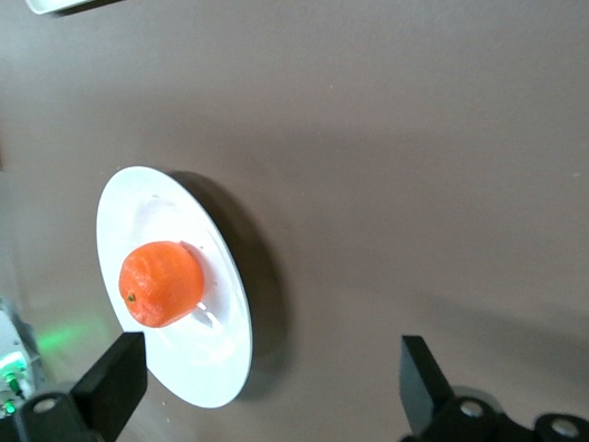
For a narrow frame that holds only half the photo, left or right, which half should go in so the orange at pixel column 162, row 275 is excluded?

right

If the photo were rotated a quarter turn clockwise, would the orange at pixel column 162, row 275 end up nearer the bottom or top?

top

